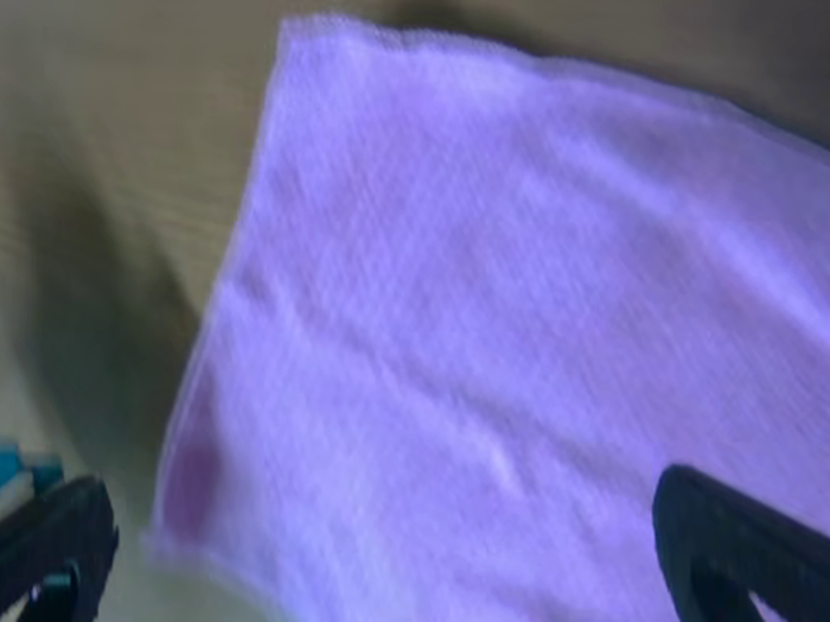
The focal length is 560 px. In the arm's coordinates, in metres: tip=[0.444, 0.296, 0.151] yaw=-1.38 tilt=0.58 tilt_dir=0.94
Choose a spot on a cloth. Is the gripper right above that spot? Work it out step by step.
Cloth: at (569, 287)
Where the gripper would land: (522, 386)
Gap right in the image ≈ 0.019 m
Gap up in the image ≈ 0.041 m
Image right, in the arm's axes = (cos(yaw), sin(yaw)) = (cos(-1.38), sin(-1.38)) = (0.190, -0.982)
Image up, in the arm's axes = (-sin(yaw), cos(yaw)) = (0.982, 0.190)
Move = gap right × image right + gap up × image up = 0.019 × (0.190, -0.982) + 0.041 × (0.982, 0.190) = (0.044, -0.011) m
Target = tip + move = (0.444, 0.296) + (0.044, -0.011) = (0.488, 0.285) m
Length of the move = √(0.044² + (-0.011)²) = 0.045 m
Lined up (within 0.02 m)? 0.045 ≥ 0.02, so no
